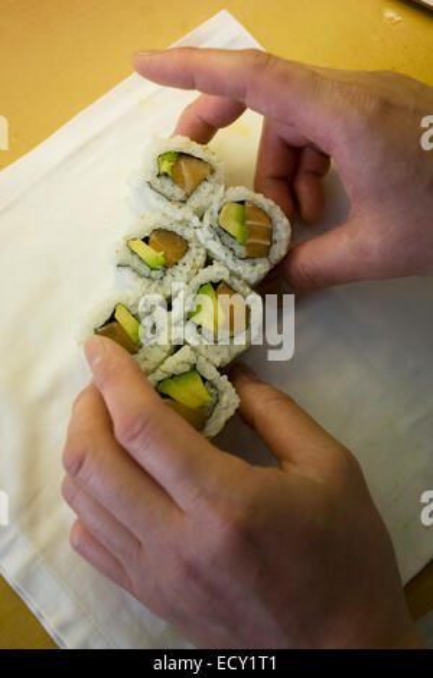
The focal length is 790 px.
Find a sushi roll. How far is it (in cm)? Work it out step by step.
Pixel: (220, 315)
Opposite edges: (218, 263), (221, 365)
Apparent span = sqrt((221 - 218)**2 + (365 - 263)**2) = 102 px
Actual span ~ 4.3 cm
Depth = focal length * actual span / apparent span = 790 * 4.3 / 102 = 33.3 cm
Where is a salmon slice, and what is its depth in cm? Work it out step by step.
Pixel: (257, 231)
Opposite edges: (251, 202), (259, 256)
Apparent span = sqrt((259 - 251)**2 + (256 - 202)**2) = 55 px
Actual span ~ 2.3 cm
Depth = focal length * actual span / apparent span = 790 * 2.3 / 55 = 33.0 cm
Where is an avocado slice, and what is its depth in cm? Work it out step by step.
Pixel: (185, 390)
Opposite edges: (159, 382), (211, 398)
Apparent span = sqrt((211 - 159)**2 + (398 - 382)**2) = 54 px
Actual span ~ 2.2 cm
Depth = focal length * actual span / apparent span = 790 * 2.2 / 54 = 32.2 cm
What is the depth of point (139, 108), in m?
0.39
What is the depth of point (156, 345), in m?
0.33
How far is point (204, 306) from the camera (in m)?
0.33
